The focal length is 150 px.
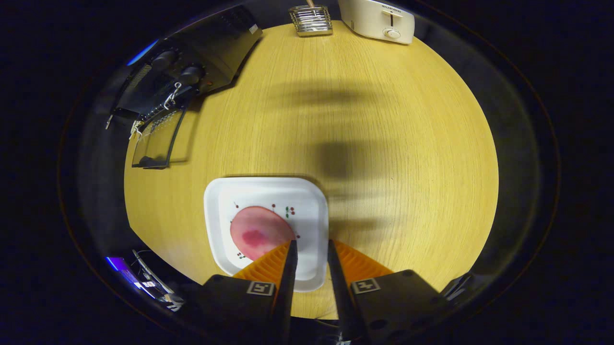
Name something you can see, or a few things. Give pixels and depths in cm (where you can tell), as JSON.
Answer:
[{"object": "round pink slice", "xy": [259, 233], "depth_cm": 15.7}, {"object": "black toaster oven", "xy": [191, 67]}, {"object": "glass door", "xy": [156, 141]}, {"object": "white square plate", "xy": [266, 191], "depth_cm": 16.6}, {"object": "small metal rack", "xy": [311, 21]}, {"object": "white pop-up toaster", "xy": [379, 19]}]

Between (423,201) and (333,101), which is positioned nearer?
(423,201)

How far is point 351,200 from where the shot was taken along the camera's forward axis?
6.11 inches

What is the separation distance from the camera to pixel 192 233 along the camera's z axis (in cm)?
17.9

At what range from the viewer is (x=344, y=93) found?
0.559 feet

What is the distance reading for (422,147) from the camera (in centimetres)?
15.0

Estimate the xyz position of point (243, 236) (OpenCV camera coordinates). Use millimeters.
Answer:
(-81, 85, 159)

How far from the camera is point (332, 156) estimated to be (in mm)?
164

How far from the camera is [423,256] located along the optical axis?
131 millimetres

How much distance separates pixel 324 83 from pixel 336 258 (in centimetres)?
23.4

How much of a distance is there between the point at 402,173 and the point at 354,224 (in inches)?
3.26

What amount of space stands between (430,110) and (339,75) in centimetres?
14.6

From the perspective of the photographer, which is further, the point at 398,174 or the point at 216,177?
the point at 216,177

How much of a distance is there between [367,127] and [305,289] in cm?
23.7

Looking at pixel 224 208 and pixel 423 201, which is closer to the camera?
pixel 423 201

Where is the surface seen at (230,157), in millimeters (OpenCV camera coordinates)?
(-106, -27, 181)

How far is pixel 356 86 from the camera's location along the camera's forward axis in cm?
16.9

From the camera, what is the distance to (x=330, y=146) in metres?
0.165
